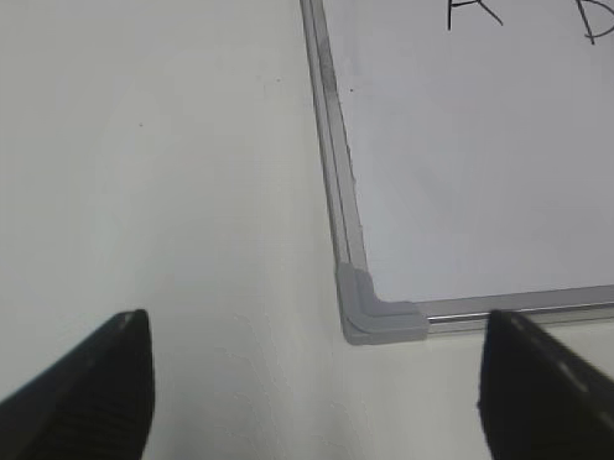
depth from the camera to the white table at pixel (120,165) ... 456 mm
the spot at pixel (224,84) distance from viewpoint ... 501 mm
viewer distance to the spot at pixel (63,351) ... 374 mm
